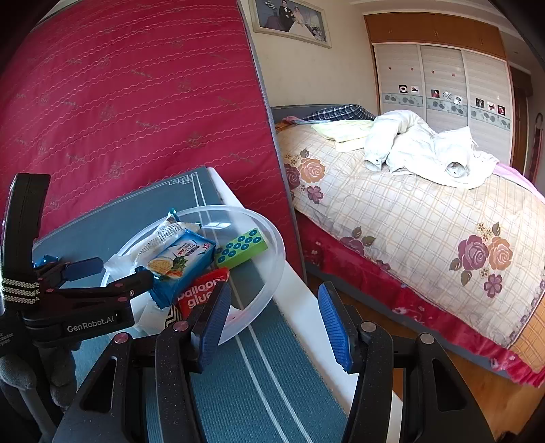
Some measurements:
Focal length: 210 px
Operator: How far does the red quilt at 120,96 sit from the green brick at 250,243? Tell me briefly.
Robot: Around 777 mm.
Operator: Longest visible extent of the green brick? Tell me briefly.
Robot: Maybe 59 mm.
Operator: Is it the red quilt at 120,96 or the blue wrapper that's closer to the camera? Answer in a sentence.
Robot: It looks like the blue wrapper is nearer.
